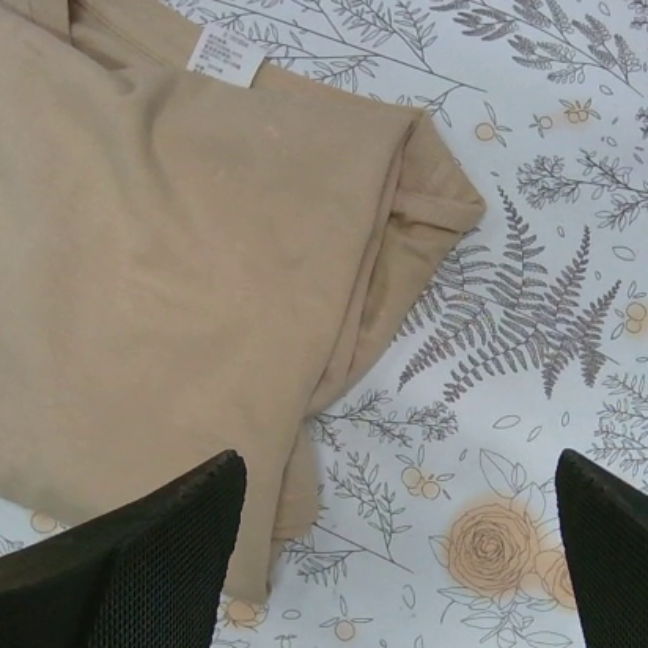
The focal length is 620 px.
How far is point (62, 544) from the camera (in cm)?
8.8
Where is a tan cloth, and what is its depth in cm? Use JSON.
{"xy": [159, 258], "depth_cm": 25.8}
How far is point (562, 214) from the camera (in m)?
0.277
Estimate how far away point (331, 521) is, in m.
0.282
